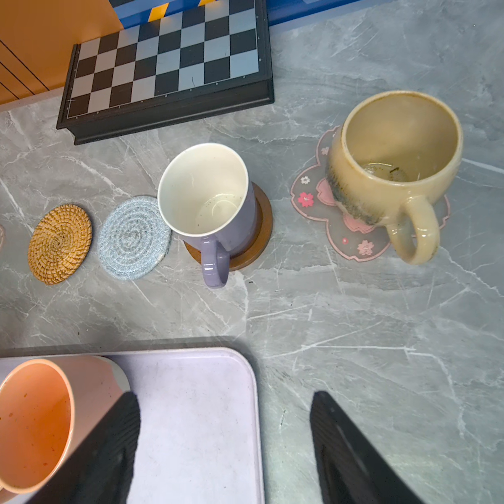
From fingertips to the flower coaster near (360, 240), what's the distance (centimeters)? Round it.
25

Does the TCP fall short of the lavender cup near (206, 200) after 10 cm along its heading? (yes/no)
yes

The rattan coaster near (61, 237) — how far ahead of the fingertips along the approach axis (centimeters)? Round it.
30

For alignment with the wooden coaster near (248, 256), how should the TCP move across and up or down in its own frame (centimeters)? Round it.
right 3 and down 6

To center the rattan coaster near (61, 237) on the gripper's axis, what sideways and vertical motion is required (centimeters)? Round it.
left 22 and down 8

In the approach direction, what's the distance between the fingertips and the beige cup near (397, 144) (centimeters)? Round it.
23

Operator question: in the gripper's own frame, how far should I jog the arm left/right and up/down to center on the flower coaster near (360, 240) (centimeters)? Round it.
right 15 and down 4

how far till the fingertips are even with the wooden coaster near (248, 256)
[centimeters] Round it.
21

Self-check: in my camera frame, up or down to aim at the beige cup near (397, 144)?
up

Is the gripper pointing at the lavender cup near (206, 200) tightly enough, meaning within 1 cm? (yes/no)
no

